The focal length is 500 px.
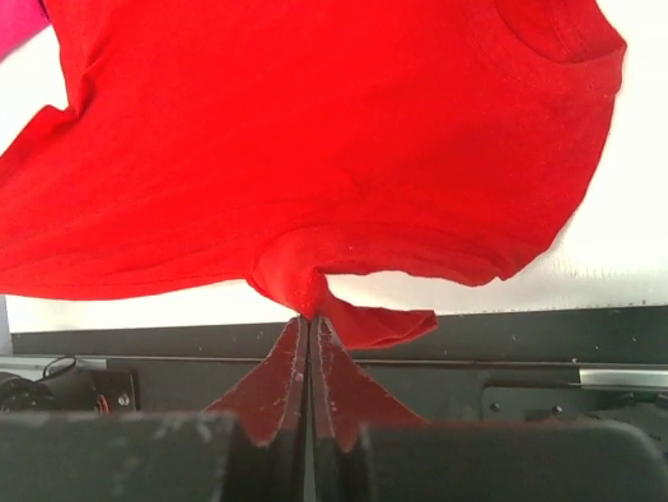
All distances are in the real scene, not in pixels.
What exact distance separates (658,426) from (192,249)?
354 mm

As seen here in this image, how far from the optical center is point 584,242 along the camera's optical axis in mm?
321

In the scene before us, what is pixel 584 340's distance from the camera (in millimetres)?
330

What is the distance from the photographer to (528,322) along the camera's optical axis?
0.345m

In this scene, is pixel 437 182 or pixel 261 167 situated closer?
pixel 437 182

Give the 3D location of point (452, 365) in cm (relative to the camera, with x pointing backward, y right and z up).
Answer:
(-37.2, 8.8, -8.5)

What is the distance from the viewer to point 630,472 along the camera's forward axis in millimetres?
32

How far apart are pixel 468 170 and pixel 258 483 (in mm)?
326

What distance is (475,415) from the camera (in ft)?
1.179

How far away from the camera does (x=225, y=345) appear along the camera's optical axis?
0.493 metres

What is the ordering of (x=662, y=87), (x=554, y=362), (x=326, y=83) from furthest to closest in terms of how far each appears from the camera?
(x=326, y=83) → (x=554, y=362) → (x=662, y=87)

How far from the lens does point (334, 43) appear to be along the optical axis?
1.267ft

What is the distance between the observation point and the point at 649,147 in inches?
11.84

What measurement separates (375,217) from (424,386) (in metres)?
0.135

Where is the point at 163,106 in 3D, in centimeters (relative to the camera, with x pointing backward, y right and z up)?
(-44.5, -15.4, 13.0)

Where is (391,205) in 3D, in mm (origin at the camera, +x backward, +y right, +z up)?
(-363, 41, 32)

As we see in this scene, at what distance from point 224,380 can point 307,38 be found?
0.325 m

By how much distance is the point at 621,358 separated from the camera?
12.70 inches

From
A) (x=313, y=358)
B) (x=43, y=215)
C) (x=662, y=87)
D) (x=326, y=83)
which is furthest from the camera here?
(x=43, y=215)

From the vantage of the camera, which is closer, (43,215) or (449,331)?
(449,331)

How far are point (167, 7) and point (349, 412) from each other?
1.489 feet

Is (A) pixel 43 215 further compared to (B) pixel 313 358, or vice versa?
(A) pixel 43 215

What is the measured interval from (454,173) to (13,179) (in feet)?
1.300
